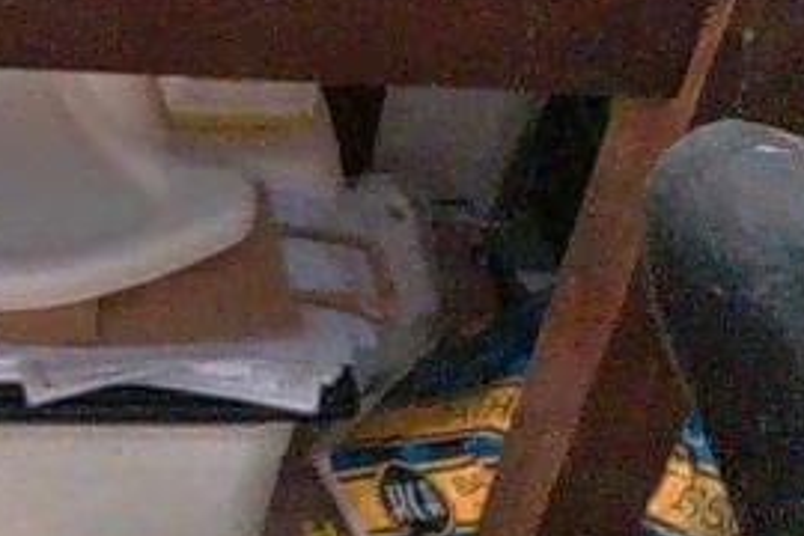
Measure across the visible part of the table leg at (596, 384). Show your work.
Real size ≈ 7.8 cm
Endpoints: (534, 358), (679, 420)
Size in pixels = √((679 − 534)² + (420 − 358)²) = 158 px
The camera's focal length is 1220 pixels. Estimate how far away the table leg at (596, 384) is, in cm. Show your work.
Distance = focal length × real size ÷ size in pixels = 1220 × 7.8 ÷ 158 = 60.2 cm
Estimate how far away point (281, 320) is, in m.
0.90
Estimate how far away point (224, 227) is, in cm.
94.8
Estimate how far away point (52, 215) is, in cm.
92.8
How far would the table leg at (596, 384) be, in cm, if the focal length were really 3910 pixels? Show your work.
Distance = focal length × real size ÷ size in pixels = 3910 × 7.8 ÷ 158 = 193.0 cm
